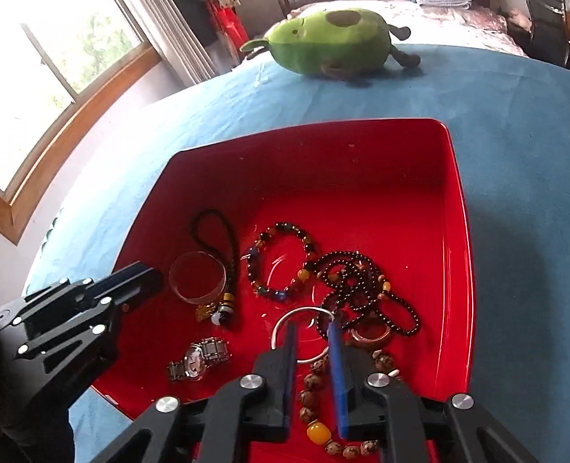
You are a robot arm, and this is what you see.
pixel (x=304, y=222) distance from lens = 23.5 centimeters
pixel (x=534, y=314) distance from lens = 12.2 centimeters
pixel (x=255, y=91) distance from lens = 42.5 centimeters
pixel (x=112, y=140) distance from lens = 67.7 centimeters
pixel (x=468, y=112) distance from lens = 23.8 centimeters
pixel (x=280, y=88) distance from lens = 39.7 centimeters
pixel (x=112, y=140) to pixel (x=304, y=222) straight line = 74.7 centimeters
